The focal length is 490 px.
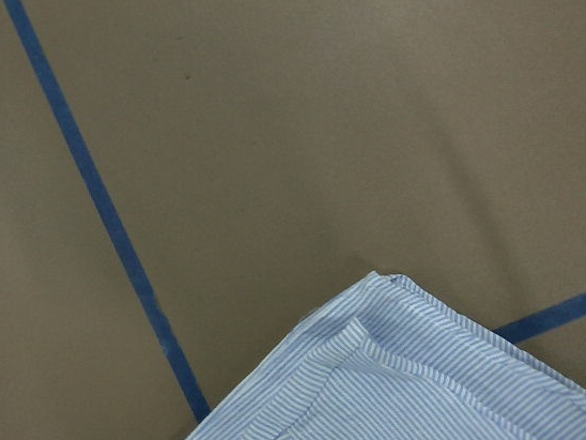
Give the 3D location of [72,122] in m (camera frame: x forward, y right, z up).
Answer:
(0.270, -0.121, 0.053)

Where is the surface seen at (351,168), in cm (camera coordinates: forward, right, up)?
(24.2, 2.8, 2.5)

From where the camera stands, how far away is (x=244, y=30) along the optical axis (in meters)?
0.25

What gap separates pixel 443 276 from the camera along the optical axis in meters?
0.24

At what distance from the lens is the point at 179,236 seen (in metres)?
0.26

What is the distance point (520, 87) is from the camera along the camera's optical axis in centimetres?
22.9

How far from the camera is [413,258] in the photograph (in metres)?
0.24

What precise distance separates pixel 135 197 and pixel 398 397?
167 millimetres

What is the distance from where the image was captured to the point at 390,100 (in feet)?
0.78

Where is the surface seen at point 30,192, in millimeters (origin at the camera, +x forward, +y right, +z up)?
(273, -147, 16)

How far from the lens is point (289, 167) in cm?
24.7

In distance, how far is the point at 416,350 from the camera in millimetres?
226

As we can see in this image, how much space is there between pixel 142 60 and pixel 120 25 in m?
0.02

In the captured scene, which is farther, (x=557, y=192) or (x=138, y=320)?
(x=138, y=320)

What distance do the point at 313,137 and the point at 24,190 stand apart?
6.51 inches

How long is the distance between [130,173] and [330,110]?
0.11m

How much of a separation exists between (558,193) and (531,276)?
0.04m

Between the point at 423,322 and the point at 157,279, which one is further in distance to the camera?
the point at 157,279

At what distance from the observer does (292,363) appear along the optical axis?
24.3 cm

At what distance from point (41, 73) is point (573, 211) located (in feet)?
0.92

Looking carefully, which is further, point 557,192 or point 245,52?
point 245,52
